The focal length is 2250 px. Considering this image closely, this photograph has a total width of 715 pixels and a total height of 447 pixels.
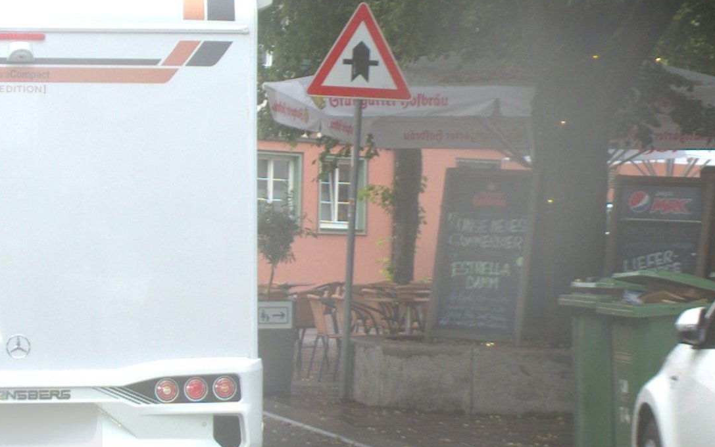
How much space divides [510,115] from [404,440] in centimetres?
476

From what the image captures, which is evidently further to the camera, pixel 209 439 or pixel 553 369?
pixel 553 369

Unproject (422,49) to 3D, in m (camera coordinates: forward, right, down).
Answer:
(19.31, 0.56, -1.48)

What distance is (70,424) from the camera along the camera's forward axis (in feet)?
32.5

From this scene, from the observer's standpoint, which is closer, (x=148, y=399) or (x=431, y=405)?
(x=148, y=399)

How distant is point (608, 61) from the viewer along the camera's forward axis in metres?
17.5

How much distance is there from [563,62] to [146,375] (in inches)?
322

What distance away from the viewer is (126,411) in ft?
32.7

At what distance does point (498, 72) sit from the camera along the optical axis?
63.3ft

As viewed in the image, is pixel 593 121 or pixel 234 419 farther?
pixel 593 121

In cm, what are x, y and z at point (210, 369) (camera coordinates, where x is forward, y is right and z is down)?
(1014, -66, 65)

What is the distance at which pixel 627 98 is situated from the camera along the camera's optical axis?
56.9ft

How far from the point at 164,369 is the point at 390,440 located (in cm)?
460

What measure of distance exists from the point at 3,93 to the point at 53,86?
0.73 ft

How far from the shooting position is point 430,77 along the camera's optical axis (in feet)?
56.0

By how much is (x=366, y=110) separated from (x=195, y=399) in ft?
30.0

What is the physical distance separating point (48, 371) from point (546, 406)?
22.6 feet

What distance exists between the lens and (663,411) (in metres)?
9.89

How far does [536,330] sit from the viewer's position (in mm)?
16637

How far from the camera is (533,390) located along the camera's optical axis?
1612 cm

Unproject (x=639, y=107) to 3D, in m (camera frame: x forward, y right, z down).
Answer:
(17.60, 2.18, -0.89)

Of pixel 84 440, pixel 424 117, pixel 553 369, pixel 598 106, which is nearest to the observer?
pixel 84 440

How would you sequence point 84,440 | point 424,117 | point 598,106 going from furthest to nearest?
point 424,117 → point 598,106 → point 84,440
